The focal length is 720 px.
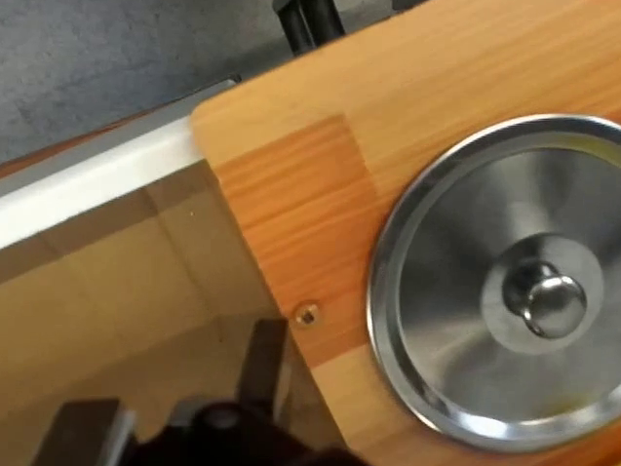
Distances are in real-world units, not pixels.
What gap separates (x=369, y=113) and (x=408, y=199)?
2.5 centimetres

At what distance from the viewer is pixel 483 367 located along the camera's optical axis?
0.657 ft

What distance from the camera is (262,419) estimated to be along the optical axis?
0.115m

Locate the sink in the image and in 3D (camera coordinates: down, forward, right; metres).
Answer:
(95,301), at (0.027, 0.289, -0.084)

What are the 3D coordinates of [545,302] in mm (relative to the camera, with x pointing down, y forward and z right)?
(19, 187, 63)

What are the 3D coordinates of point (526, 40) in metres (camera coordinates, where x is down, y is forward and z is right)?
(-0.051, 0.188, 0.058)

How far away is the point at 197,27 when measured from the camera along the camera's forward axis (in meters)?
0.745

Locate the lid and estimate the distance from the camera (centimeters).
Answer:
[463, 320], 19.6 centimeters

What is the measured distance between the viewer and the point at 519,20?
18.7 centimetres

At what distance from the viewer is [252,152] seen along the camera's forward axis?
18.9 centimetres

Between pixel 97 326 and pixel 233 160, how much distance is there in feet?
0.438

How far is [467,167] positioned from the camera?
0.188 m

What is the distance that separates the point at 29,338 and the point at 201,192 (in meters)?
0.090

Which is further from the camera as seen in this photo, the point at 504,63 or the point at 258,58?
the point at 258,58

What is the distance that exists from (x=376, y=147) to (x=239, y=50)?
589 millimetres

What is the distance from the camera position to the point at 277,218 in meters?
0.194

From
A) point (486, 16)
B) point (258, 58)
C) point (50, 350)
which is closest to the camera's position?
point (486, 16)

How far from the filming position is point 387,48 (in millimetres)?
186

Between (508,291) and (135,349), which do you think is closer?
(508,291)
